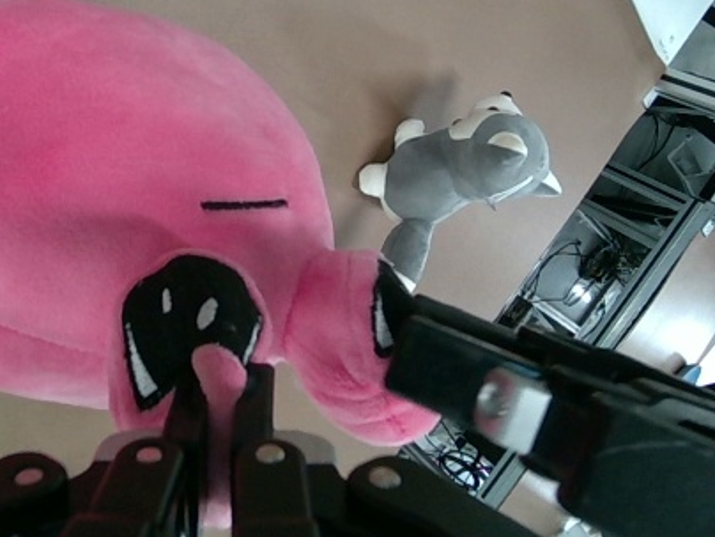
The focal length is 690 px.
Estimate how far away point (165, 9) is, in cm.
58.3
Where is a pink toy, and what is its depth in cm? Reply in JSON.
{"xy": [48, 194], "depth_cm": 18.6}
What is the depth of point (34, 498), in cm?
10.6
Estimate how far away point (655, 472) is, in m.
0.189
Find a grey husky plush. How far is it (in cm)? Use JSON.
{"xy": [489, 158], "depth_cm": 71.9}
